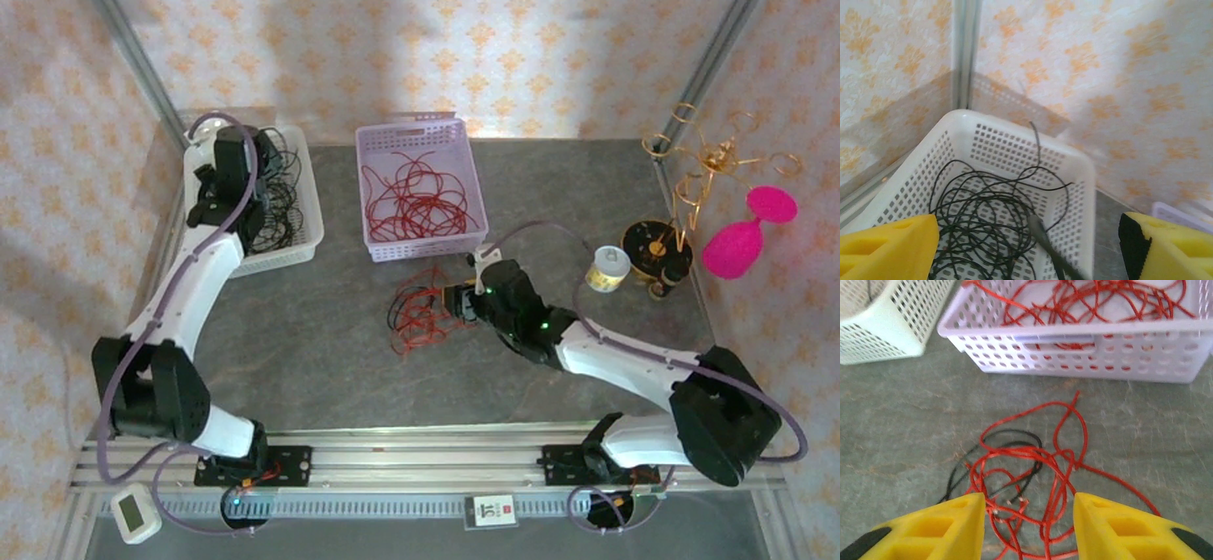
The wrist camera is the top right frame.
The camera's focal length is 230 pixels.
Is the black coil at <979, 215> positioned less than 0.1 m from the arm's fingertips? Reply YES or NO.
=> NO.
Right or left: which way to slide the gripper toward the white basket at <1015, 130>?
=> To center on the white basket at <1015, 130>, the arm must translate left.
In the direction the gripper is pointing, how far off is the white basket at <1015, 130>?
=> The axial distance from the jaws to the white basket at <1015, 130> is 292 mm.
